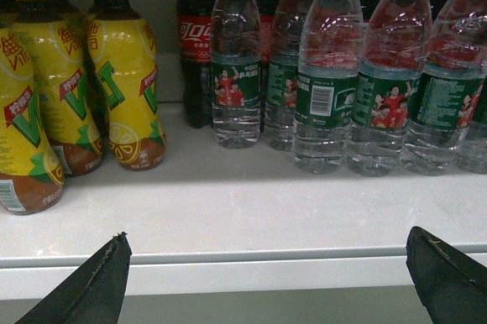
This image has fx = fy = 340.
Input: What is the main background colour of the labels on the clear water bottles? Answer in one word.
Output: Green
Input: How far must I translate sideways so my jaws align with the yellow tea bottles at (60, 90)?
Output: 186 millimetres left.
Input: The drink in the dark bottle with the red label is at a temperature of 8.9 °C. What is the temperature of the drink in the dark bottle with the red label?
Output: 8.9 °C
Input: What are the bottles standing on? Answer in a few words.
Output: A white shelf
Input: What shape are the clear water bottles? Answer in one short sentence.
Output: They are roughly cylindrical and narrow towards the top.
